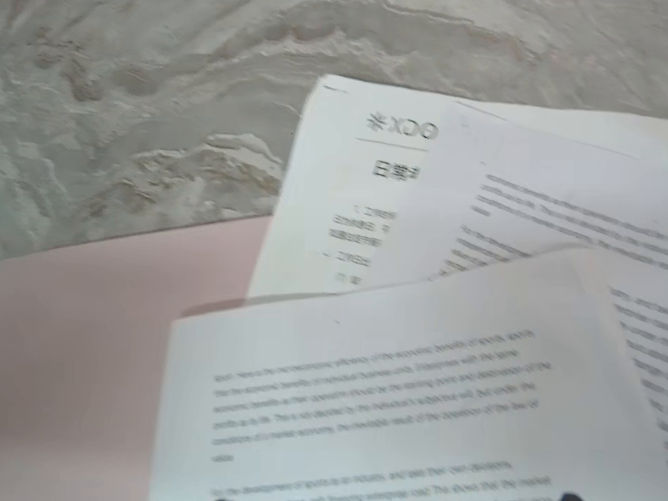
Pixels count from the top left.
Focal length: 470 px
- estimated depth of the top sheet at column 400, row 384: 19.9 centimetres.
- viewer distance to the spot at column 455, row 324: 19.9 centimetres.
- the spot at column 301, row 72 vs the spot at column 285, row 368 closest: The spot at column 285, row 368.
- the spot at column 184, row 160 depth value: 29.8 centimetres.
- the spot at column 303, row 260 range from camera: 23.9 centimetres.
- camera range to the spot at column 362, row 86: 26.8 centimetres.
